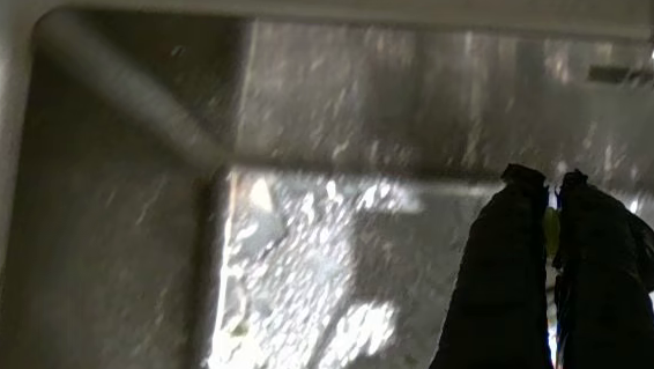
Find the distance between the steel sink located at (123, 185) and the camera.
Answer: 39.7 centimetres or so.
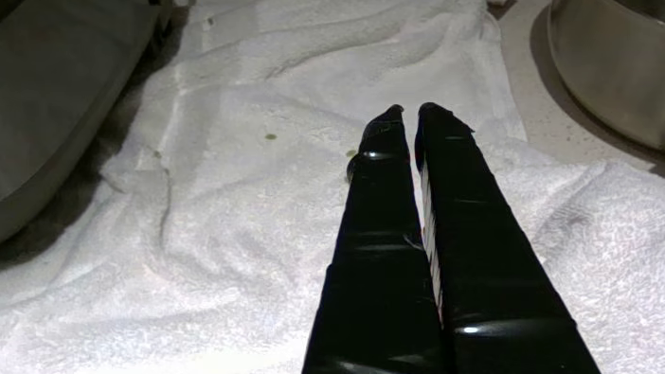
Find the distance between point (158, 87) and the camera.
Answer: 48.1 centimetres or so.
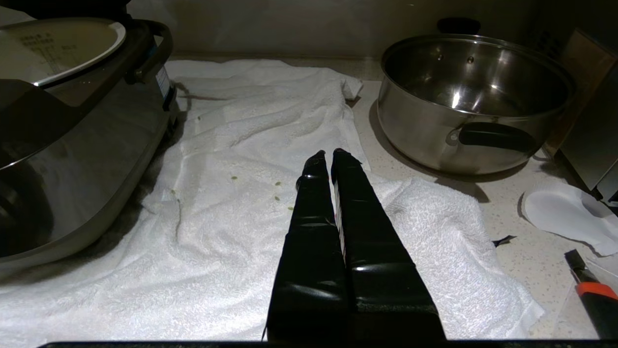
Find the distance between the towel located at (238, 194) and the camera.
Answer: 41.0 centimetres or so.
